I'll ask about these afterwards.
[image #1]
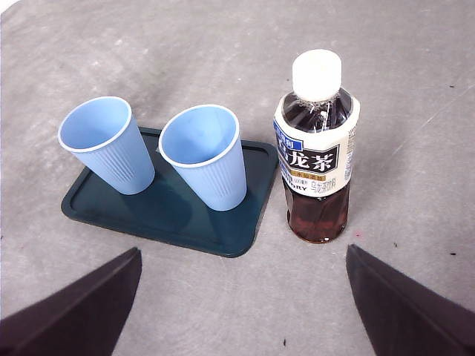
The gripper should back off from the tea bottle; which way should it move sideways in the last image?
left
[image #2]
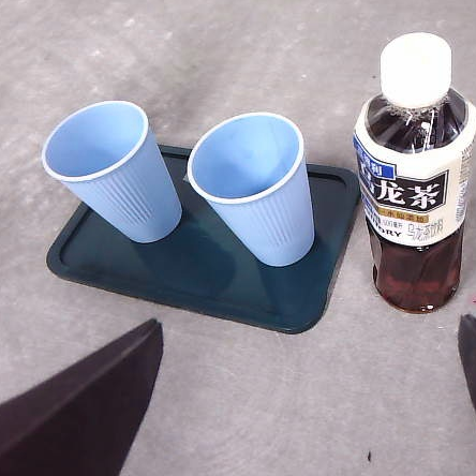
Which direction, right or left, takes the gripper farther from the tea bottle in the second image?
left
